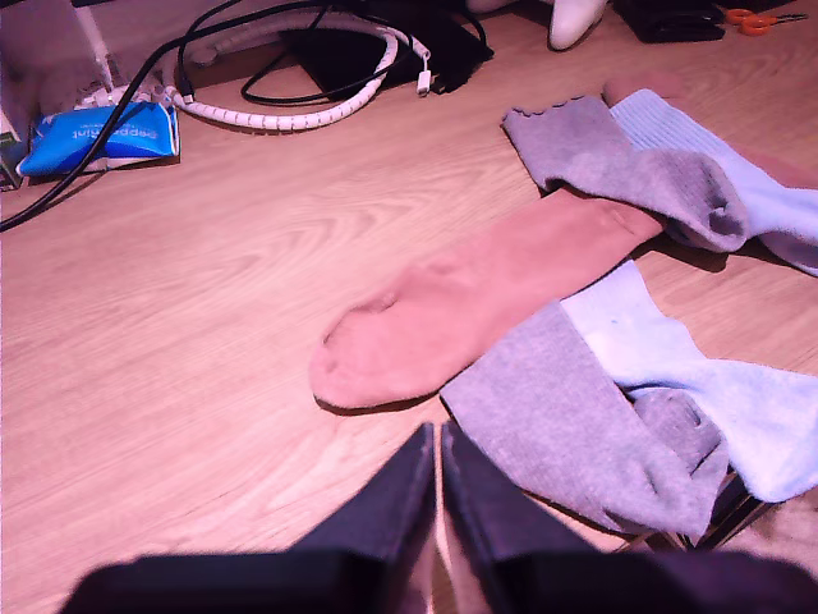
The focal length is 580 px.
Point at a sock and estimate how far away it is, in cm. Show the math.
Pixel: (538, 403)
Endpoints: (484, 355), (709, 517)
Span in pixels = √((709 − 484)² + (517 − 355)²) = 277 px
Physical span ≈ 13.8 cm
Distance = focal length × physical span / span in pixels = 580 × 13.8 / 277 = 28.9 cm
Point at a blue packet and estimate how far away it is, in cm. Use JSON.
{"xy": [146, 134], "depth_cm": 47.9}
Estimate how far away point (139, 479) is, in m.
0.297
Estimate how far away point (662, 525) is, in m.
0.244
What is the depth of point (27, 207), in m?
0.449
